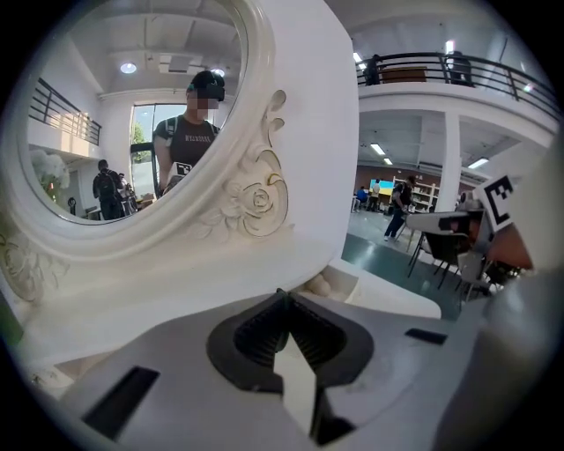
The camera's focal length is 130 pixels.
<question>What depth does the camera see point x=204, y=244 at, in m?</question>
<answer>0.210m.</answer>
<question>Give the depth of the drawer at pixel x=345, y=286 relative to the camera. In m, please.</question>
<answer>0.243m.</answer>
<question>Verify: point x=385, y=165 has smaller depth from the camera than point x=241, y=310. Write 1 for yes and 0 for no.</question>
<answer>0</answer>
